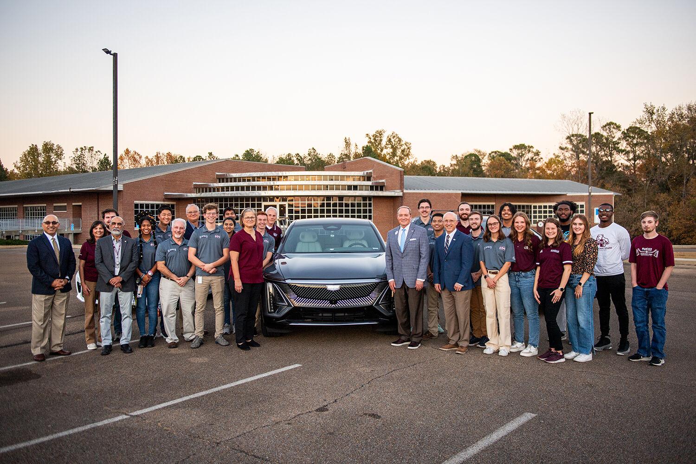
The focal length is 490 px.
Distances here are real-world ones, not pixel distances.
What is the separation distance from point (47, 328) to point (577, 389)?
6289 mm

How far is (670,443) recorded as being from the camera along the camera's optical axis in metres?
3.59

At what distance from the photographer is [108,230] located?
22.9 feet

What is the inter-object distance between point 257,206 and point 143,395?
3665 cm

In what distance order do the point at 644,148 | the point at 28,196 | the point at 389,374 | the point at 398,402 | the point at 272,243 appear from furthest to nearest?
the point at 644,148 → the point at 28,196 → the point at 272,243 → the point at 389,374 → the point at 398,402

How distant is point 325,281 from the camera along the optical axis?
6.34m

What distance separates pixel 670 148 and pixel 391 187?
32.7m

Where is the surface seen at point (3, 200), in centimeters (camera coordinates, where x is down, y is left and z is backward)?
(-301, 3266, -4603)

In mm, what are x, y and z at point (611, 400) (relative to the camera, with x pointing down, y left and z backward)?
(1558, -2433, -4492)

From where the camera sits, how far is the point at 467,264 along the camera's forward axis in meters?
6.32

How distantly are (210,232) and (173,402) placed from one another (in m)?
2.80

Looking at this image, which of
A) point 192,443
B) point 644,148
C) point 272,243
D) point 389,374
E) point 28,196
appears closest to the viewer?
point 192,443

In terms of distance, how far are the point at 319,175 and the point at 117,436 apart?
35886 millimetres

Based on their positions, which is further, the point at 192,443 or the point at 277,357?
the point at 277,357

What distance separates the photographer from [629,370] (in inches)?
214

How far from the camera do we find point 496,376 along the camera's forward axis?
5.26 metres

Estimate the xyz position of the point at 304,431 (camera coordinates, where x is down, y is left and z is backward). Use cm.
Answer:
(159, 35, -387)

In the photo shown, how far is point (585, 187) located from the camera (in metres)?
48.9

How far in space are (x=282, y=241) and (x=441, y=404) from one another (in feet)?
14.1

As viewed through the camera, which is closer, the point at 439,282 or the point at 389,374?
the point at 389,374

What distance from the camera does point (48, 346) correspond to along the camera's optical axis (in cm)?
632

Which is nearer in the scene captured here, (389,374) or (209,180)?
(389,374)

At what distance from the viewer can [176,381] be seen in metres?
5.17
